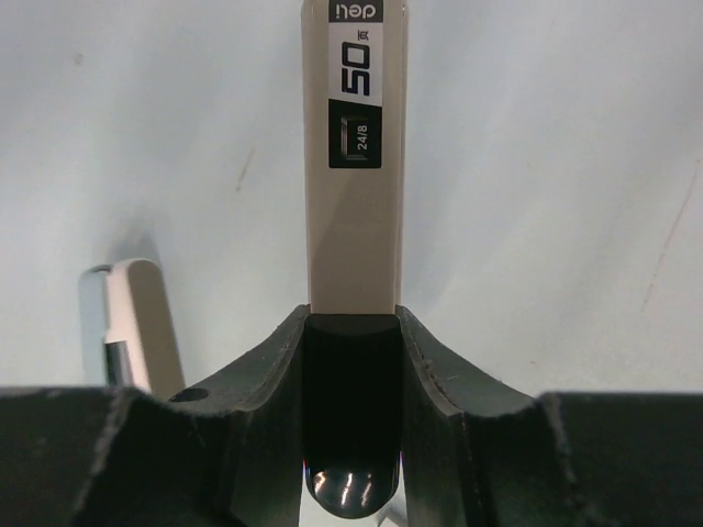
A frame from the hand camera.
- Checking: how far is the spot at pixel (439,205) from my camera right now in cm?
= 19.9
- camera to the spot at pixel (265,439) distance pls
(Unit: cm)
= 7.7
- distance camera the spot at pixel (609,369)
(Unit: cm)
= 18.2
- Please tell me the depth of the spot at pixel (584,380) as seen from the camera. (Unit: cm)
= 18.4
